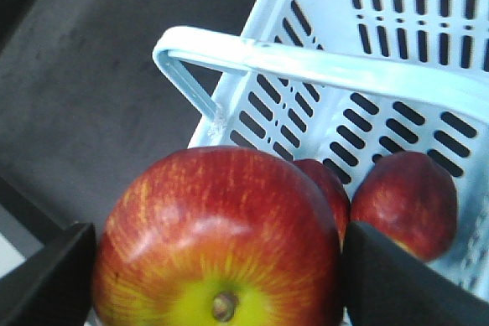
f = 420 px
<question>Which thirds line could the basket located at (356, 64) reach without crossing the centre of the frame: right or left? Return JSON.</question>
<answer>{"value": "right"}</answer>
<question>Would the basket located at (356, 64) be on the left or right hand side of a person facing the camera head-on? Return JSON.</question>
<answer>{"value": "left"}</answer>
